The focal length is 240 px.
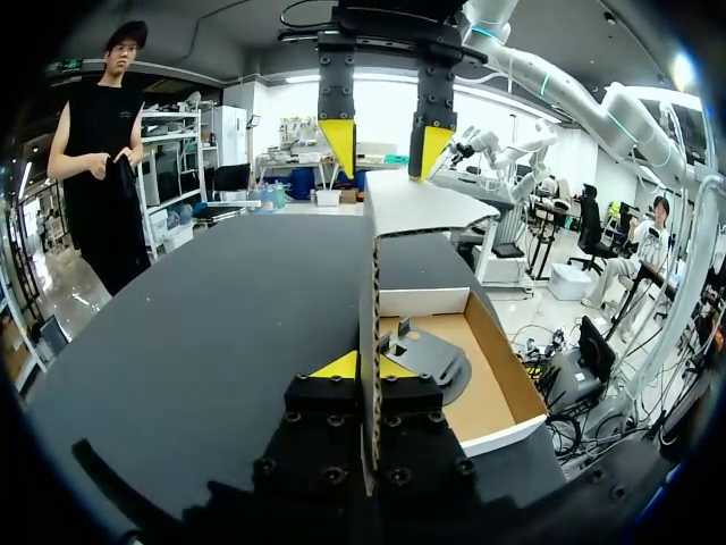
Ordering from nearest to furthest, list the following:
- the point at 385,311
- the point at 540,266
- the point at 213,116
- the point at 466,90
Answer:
1. the point at 385,311
2. the point at 540,266
3. the point at 213,116
4. the point at 466,90

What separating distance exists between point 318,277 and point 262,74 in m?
5.056

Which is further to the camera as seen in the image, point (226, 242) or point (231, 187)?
point (231, 187)

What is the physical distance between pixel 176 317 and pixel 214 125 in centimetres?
410.2

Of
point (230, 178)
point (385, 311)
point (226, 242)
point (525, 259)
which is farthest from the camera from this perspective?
point (525, 259)

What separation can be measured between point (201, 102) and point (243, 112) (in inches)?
38.74

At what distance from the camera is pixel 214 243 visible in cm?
50.2

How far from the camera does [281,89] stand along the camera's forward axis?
3725 millimetres

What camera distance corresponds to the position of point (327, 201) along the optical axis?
13.006ft

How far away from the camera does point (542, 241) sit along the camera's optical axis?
1697 mm

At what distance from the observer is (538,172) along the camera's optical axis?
1.273m

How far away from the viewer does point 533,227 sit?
3.503 meters

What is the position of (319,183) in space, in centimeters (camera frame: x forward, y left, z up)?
(435.3, 87.3, 160.3)

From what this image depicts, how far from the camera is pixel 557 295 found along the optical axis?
1.626 metres

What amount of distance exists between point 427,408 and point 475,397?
0.158m

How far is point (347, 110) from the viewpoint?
0.119 m

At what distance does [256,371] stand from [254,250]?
32.1 cm

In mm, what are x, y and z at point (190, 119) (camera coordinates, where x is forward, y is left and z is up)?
(2347, 2612, 2199)

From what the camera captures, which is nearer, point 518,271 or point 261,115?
point 518,271

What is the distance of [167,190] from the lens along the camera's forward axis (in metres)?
2.208

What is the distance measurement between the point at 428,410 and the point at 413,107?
4.969 m

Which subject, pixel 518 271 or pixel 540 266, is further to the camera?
pixel 540 266

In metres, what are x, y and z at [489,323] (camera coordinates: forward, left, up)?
(0.240, -0.141, -0.063)
